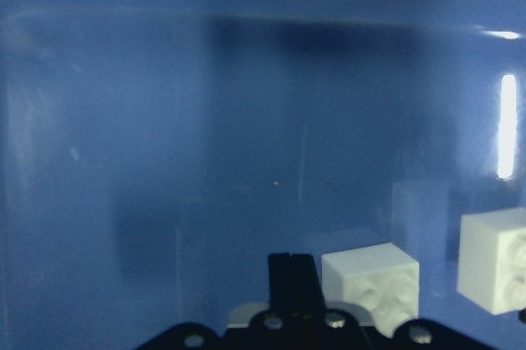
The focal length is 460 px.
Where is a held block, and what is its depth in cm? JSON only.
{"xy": [508, 259], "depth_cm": 17.8}
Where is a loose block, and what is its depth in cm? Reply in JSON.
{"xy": [371, 275], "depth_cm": 16.8}
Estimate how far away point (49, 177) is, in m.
0.150
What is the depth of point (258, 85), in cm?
16.7
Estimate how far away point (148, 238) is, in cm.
16.3
